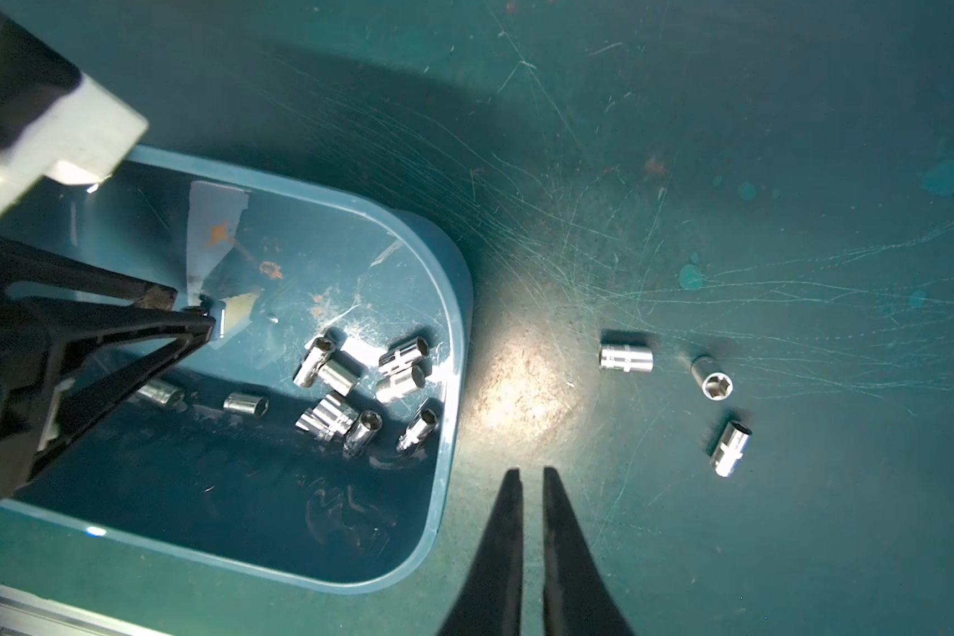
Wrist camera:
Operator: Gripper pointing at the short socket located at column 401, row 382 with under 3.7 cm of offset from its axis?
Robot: Nope.
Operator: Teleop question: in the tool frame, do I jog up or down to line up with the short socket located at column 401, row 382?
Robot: down
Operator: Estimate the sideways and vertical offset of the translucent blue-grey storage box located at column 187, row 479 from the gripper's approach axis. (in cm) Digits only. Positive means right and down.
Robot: -18.5, 8.5
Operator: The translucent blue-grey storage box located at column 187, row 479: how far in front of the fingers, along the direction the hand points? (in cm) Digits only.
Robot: 7.4
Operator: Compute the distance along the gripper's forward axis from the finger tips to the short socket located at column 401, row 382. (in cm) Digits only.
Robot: 9.7
